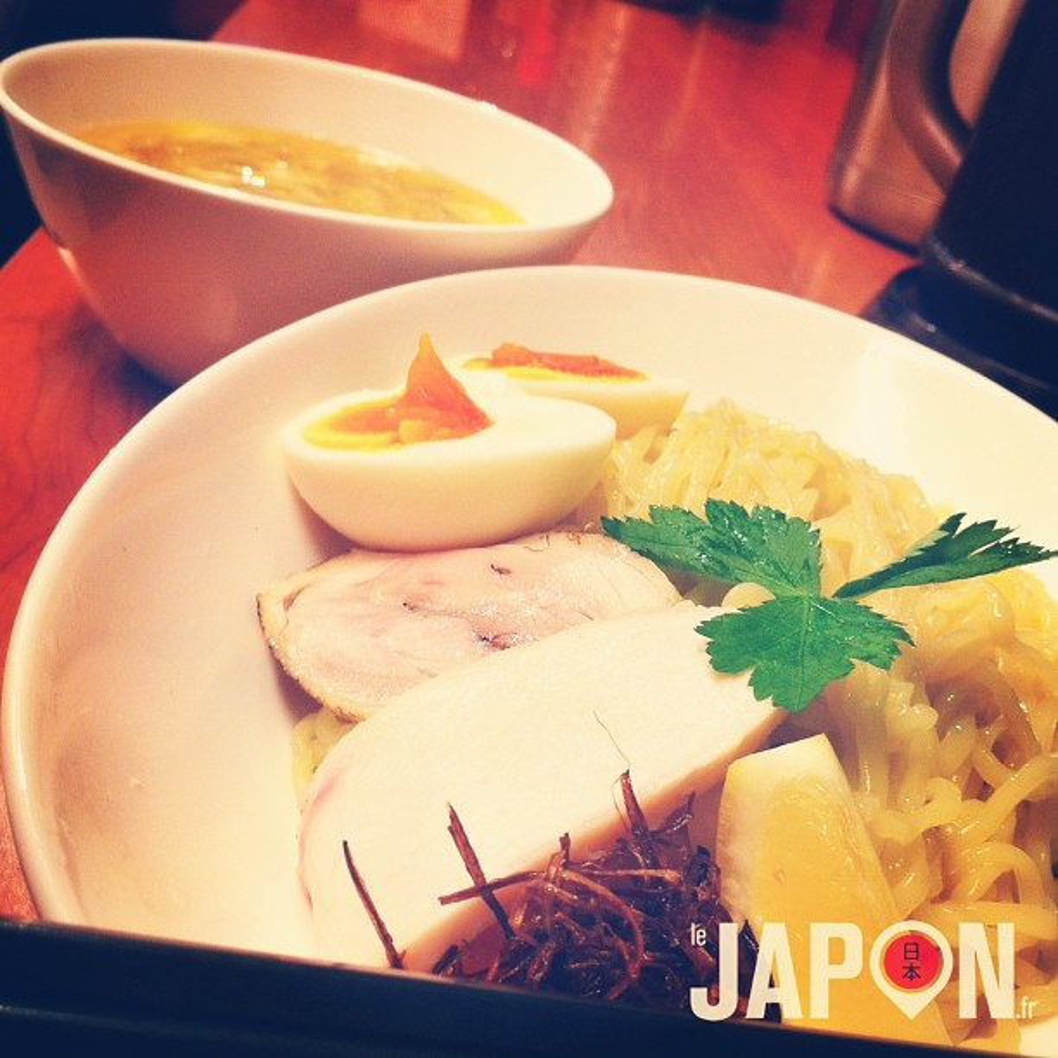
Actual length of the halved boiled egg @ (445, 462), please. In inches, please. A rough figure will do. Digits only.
2
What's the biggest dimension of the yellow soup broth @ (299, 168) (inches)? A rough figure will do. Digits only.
4
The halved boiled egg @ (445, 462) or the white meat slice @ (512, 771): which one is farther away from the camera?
halved boiled egg
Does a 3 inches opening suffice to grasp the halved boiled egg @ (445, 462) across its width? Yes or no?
yes
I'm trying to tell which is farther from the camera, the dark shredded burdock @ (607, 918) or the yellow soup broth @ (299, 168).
yellow soup broth
